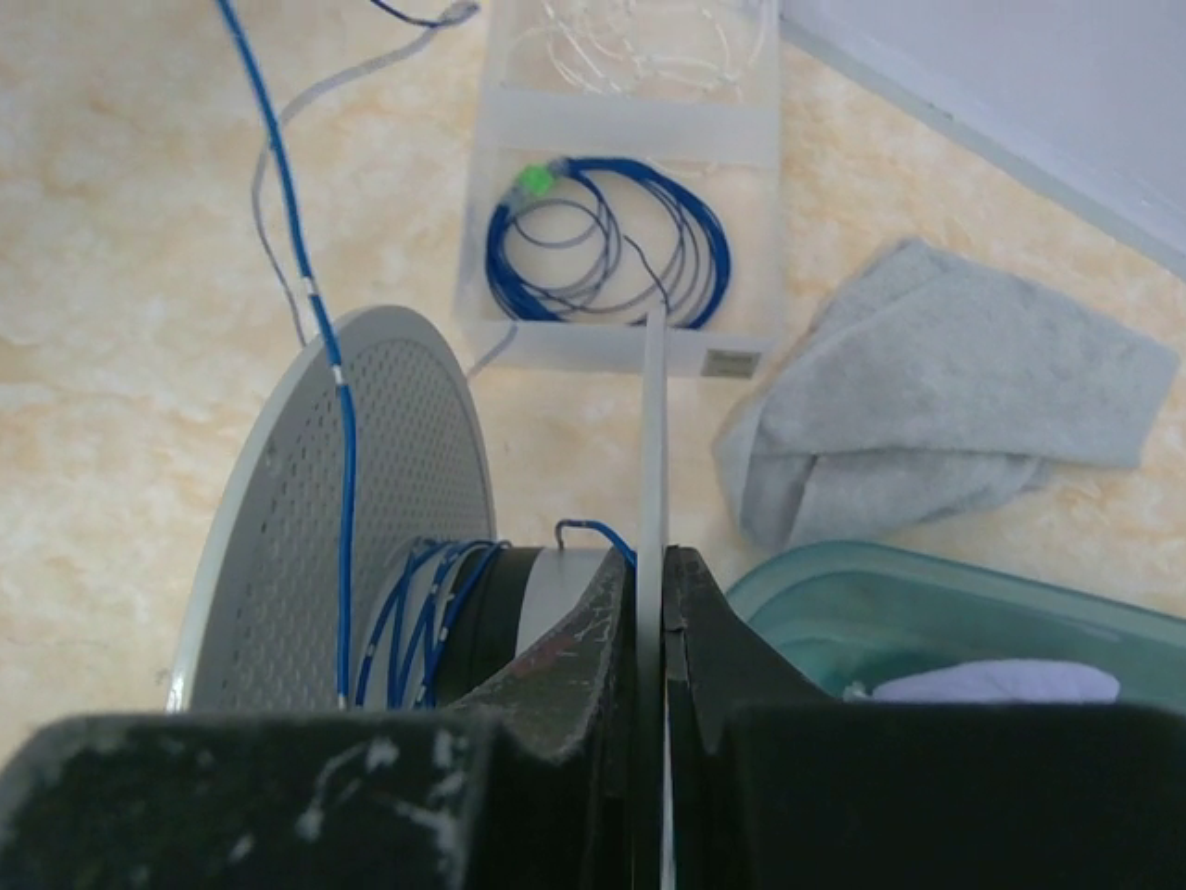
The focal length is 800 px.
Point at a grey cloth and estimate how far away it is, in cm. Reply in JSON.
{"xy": [957, 379], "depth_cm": 43.2}
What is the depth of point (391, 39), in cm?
52.1
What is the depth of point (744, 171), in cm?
50.9
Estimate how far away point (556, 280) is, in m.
0.473
